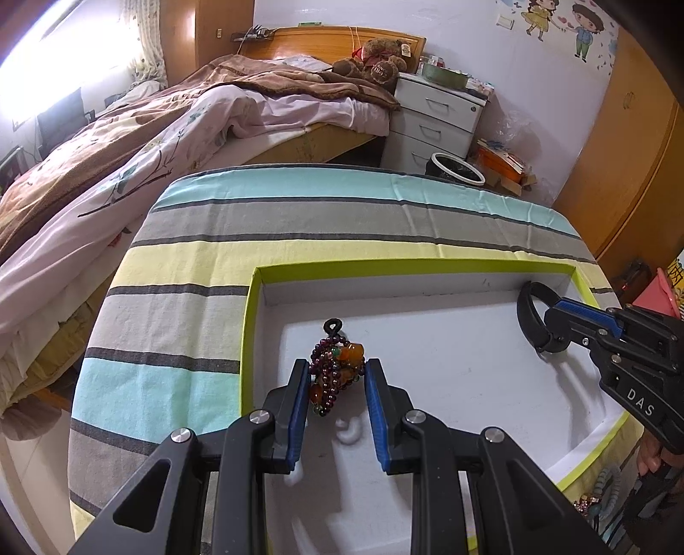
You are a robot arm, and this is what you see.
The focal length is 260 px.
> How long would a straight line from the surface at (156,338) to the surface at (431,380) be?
16.4 cm.
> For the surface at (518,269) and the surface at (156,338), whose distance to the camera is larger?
The surface at (518,269).
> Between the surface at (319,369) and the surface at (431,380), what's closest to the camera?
The surface at (319,369).
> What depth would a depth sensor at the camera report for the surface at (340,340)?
12.3 cm.
